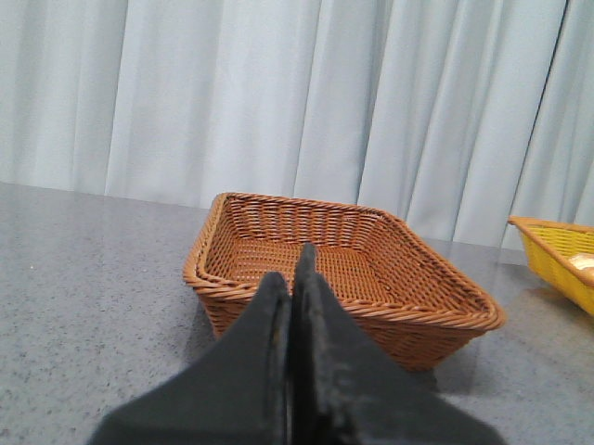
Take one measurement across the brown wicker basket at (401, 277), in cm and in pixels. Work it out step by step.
Physical size ≈ 24.0 cm
Opposite edges: (190, 253), (499, 308)
Apparent size = √((499 − 190)² + (308 − 253)²) = 314 px
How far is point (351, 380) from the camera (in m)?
0.064
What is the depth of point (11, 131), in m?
0.747
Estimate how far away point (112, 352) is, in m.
0.330
